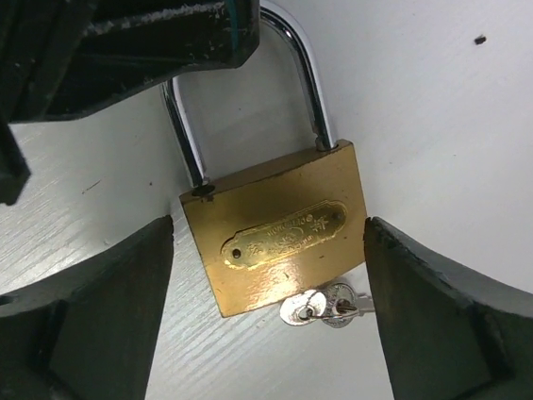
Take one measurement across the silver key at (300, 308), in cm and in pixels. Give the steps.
True size: about 2.2 cm
Opposite edges: (280, 317), (326, 299)
Size in the image = sqrt((326 - 280)^2 + (317 - 299)^2) = 49 px
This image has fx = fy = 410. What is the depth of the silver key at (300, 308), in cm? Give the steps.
Distance from the camera = focal length * true size / size in the image = 410 * 2.2 / 49 = 18.4 cm
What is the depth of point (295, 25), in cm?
14.1
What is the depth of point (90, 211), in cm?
14.5
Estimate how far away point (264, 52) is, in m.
0.147
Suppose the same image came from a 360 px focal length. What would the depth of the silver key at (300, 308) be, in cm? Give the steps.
Distance from the camera = focal length * true size / size in the image = 360 * 2.2 / 49 = 16.2 cm
